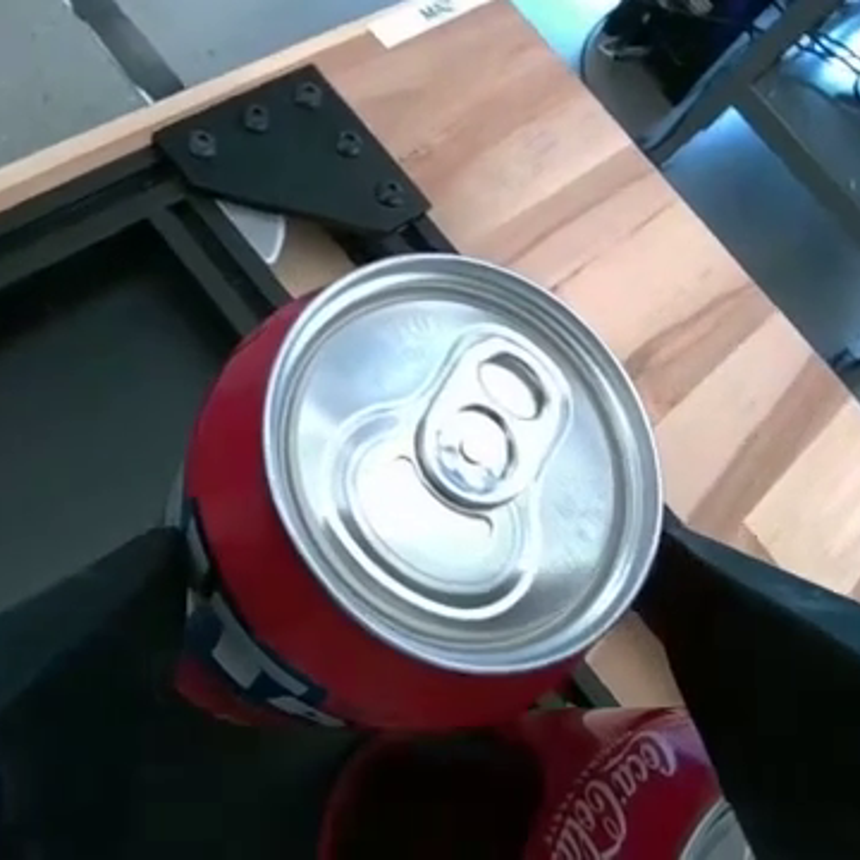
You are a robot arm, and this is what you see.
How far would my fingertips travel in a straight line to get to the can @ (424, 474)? Approximately 0.9 inches.
